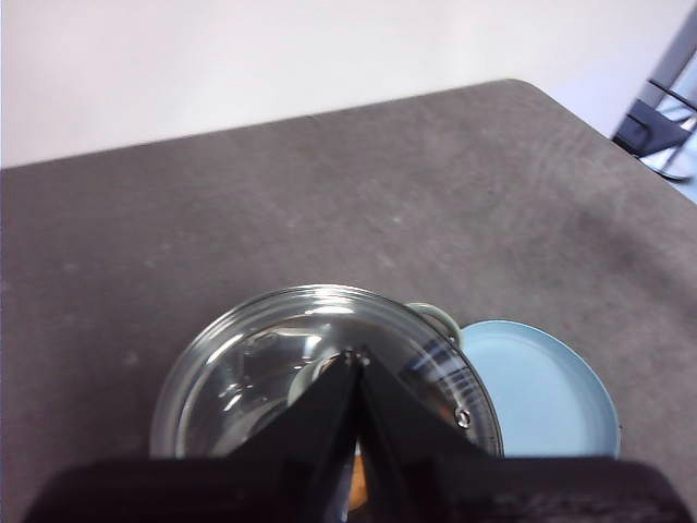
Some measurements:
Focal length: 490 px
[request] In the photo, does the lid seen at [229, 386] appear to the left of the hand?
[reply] Yep.
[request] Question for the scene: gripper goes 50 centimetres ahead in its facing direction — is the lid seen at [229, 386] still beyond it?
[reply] Nope.
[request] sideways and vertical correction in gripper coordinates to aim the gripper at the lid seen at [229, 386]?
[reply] Left 9.7 centimetres; down 14.9 centimetres.
